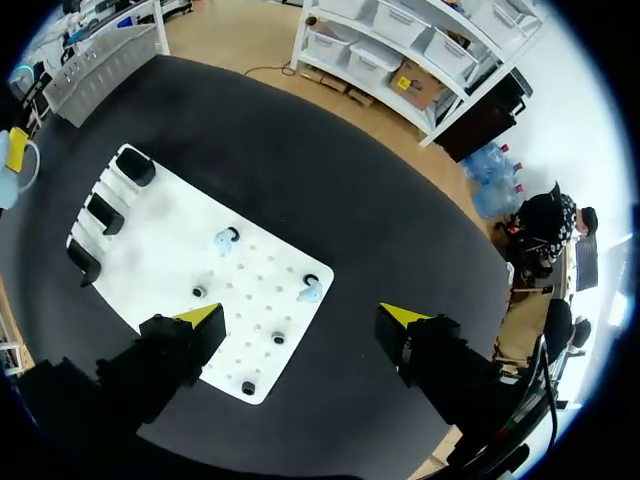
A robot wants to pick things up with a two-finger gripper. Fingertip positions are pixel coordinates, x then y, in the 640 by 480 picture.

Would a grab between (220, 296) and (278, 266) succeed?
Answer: No

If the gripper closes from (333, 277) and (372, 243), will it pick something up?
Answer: No

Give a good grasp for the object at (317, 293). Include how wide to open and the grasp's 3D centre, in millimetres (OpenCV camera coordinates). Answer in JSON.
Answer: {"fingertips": [[285, 312], [331, 274]], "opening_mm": 53, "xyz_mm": [1, 52, 178]}

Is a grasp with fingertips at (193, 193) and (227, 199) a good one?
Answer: No

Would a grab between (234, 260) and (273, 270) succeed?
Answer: No

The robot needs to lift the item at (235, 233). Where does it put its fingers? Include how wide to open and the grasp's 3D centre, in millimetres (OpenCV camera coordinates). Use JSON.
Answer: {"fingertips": [[210, 234], [247, 247]], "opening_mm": 35, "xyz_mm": [-67, 7, 174]}

